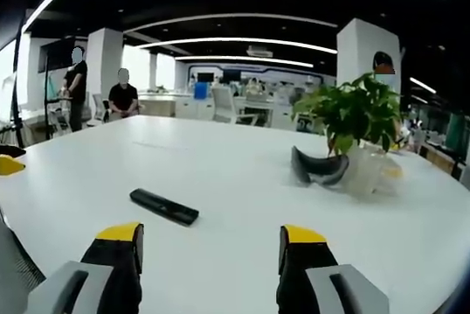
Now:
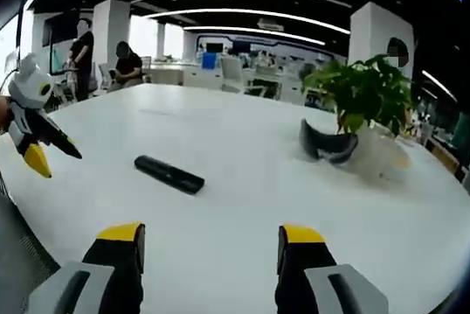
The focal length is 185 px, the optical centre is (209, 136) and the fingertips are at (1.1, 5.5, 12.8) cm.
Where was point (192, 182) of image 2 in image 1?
[186, 214]
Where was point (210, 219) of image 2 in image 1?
[205, 248]
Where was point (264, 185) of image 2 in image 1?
[257, 213]
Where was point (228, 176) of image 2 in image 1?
[222, 206]
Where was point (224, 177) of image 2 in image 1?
[218, 207]
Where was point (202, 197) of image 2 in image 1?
[197, 228]
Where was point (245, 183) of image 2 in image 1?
[238, 212]
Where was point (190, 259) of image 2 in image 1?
[187, 286]
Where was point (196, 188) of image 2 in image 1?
[190, 220]
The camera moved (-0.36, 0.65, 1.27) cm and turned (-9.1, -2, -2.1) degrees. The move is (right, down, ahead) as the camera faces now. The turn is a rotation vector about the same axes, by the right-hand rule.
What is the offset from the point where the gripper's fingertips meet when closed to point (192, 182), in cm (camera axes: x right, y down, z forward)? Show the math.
Match in image 1: (186, 214)
Lens distortion: small
Without the rotation = (186, 214) rotated by (9.1, 2, 2.1) degrees = (191, 180)
Disparity in y = 180 - 182 = -2 px, too small to triangulate
Depth by eye ≈ 30.8 cm
Right of the camera = (x - centre x) × depth / focal length = (192 - 209) × 30.8 / 185 = -2.8 cm
Down from the camera = (y - centre y) × depth / focal length = (182 - 136) × 30.8 / 185 = 7.7 cm
From the fingertips = (right, down, depth) - fingertips = (-2.8, 7.7, 30.8) - (1.1, 5.5, 12.8) = (-3.9, 2.2, 18.0) cm
Between the fingers? no
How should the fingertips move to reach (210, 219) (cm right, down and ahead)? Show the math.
Match in image 1: (205, 248)
Lens distortion: too large to triangulate
Depth by eye ≈ 25.2 cm
Right of the camera ≈ 0.1 cm
Down from the camera ≈ 12.1 cm
From the fingertips = (right, down, depth) - fingertips = (0.1, 12.1, 25.2) - (1.1, 5.5, 12.8) = (-1.0, 6.6, 12.4) cm
Between the fingers? no
